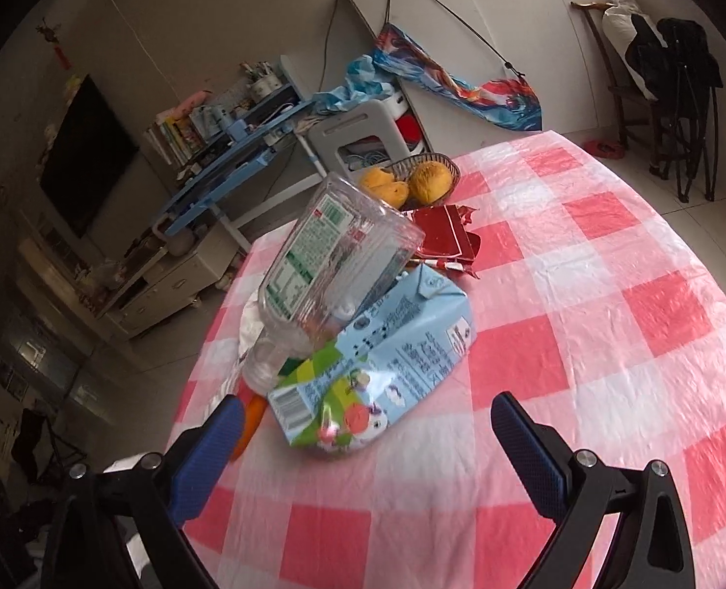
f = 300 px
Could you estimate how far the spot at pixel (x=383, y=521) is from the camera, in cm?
12.3 centimetres.

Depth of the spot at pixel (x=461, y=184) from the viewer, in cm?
31.0 centimetres.

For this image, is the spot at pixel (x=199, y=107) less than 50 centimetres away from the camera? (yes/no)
No.

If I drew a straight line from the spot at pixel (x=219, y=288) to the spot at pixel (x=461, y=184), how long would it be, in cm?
159.5 centimetres.

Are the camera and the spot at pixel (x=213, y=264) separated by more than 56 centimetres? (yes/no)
Yes.

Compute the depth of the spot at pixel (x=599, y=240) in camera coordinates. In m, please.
0.172 metres.

